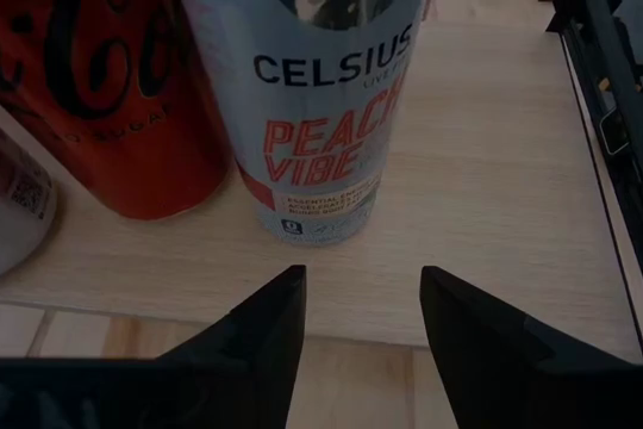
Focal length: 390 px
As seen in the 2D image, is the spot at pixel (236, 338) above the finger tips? no
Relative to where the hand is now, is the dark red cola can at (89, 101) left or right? left
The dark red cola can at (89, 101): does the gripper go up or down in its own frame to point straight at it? up
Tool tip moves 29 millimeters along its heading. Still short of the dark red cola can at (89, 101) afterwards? no
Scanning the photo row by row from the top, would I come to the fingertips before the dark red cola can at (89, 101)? no
